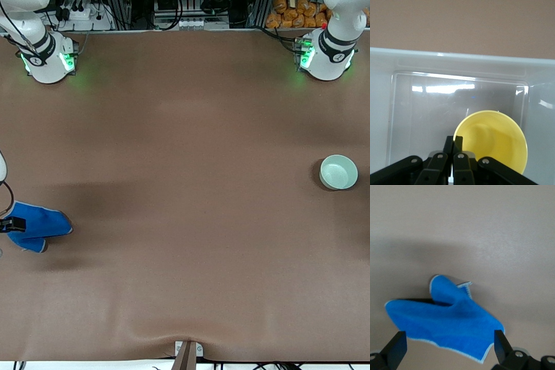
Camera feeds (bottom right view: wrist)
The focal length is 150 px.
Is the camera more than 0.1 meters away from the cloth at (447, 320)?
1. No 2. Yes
2
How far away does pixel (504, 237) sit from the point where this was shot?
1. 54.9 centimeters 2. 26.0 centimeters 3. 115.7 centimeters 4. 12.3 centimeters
2
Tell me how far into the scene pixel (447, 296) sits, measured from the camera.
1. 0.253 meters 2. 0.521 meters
1
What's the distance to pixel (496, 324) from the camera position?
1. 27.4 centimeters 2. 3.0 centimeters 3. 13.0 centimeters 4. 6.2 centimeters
1
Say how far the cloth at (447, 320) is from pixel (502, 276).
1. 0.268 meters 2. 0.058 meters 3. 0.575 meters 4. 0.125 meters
4
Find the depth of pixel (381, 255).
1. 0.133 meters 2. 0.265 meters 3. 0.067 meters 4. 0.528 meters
2
